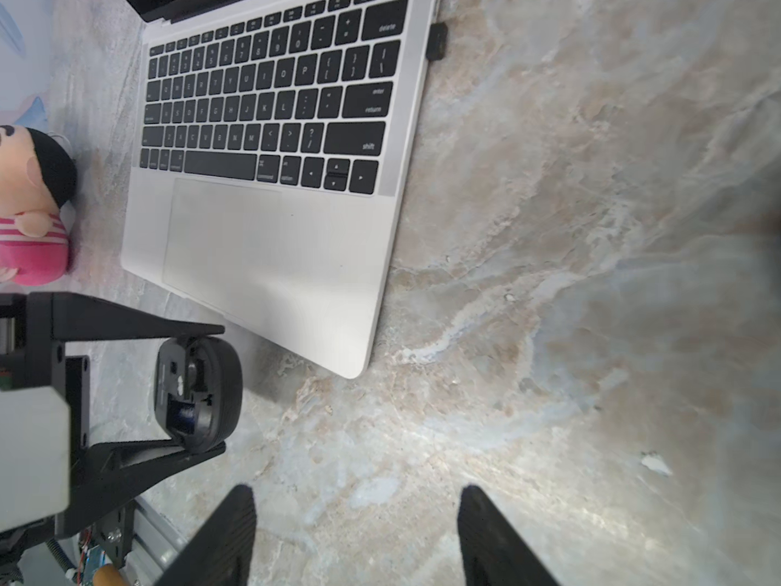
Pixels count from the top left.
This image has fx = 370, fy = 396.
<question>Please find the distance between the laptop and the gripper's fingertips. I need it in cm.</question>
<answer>Approx. 24.6 cm.</answer>
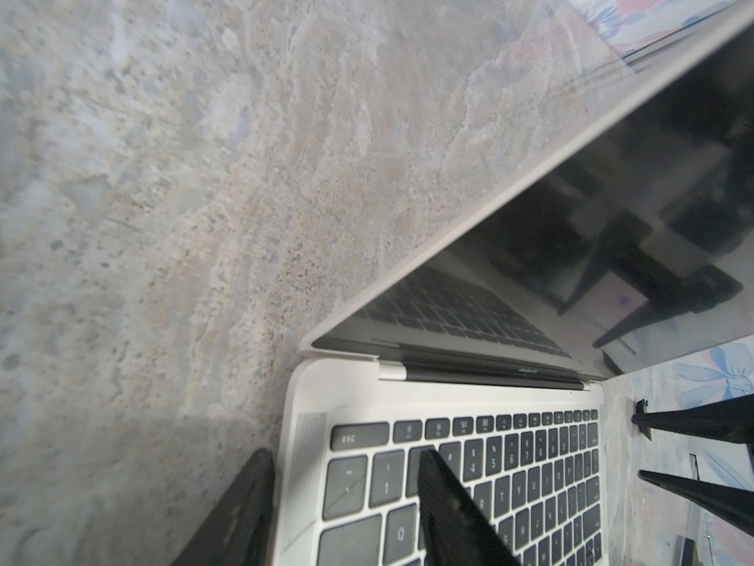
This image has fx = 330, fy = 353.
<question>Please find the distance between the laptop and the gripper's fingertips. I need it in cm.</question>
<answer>Approx. 5.0 cm.</answer>
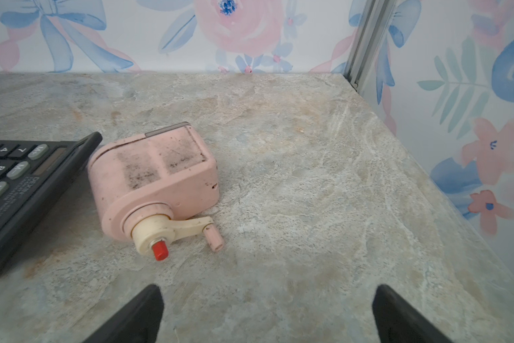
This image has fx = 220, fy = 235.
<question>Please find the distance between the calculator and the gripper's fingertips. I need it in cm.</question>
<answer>Approx. 23.6 cm.</answer>
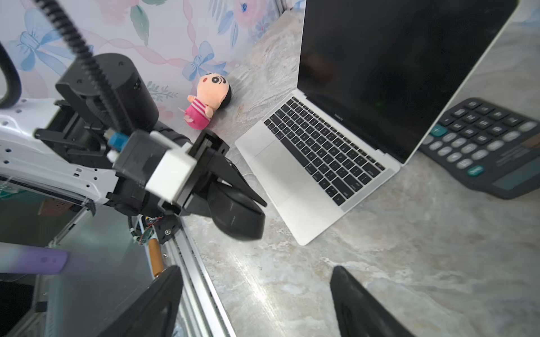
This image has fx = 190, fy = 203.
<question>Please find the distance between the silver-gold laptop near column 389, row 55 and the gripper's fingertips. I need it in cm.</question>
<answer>Approx. 32.8 cm.</answer>
